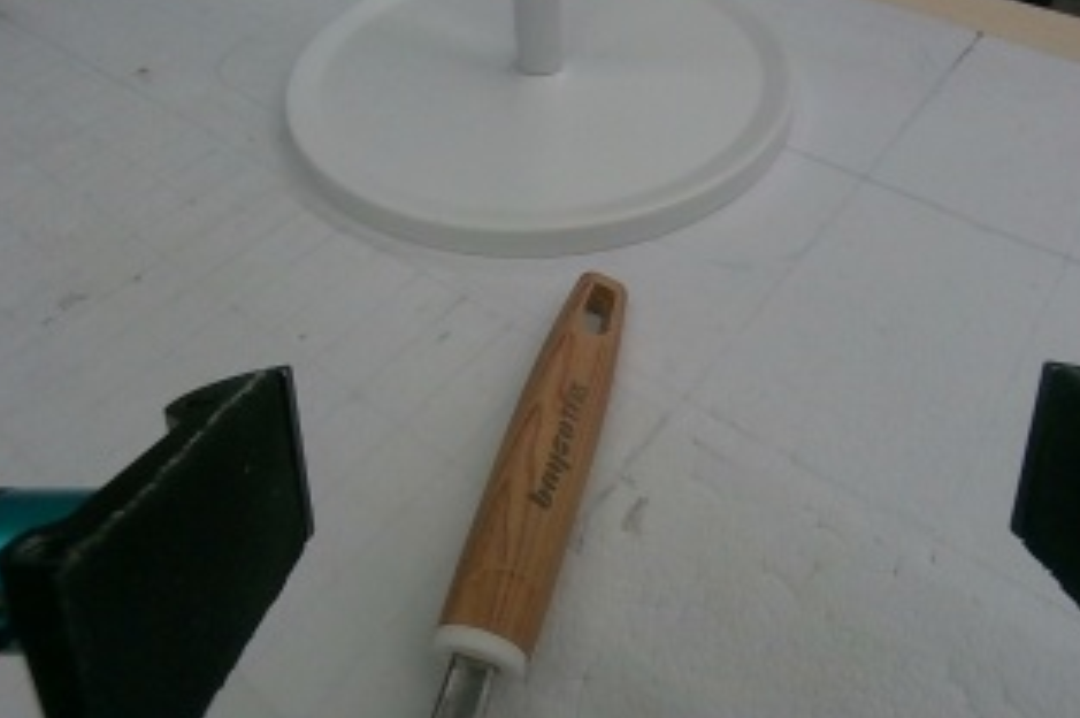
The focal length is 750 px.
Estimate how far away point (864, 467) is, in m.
0.200
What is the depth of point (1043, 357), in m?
0.222
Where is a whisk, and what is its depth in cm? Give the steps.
Pixel: (540, 457)
Endpoints: (481, 514), (562, 541)
Span in the image = sqrt((562 - 481)^2 + (541 - 514)^2) = 85 px
Real span: about 2.0 cm
Depth = focal length * real span / span in the image = 750 * 2.0 / 85 = 17.6 cm
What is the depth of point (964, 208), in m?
0.264
